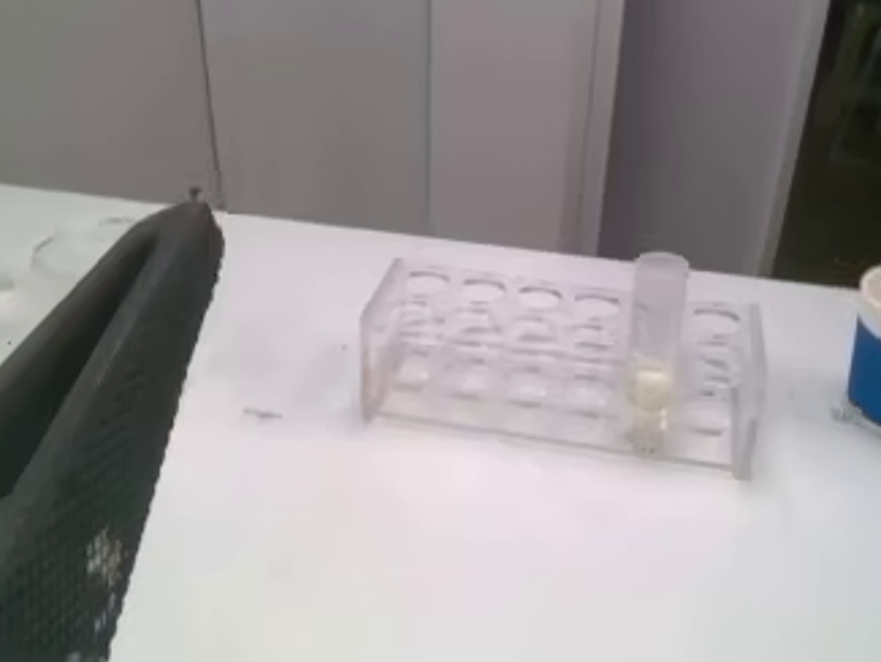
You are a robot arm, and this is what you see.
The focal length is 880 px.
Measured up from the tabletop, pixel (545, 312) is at 6.1 cm.
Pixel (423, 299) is 6.4 cm above the tabletop.
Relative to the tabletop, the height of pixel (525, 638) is 0.0 cm.
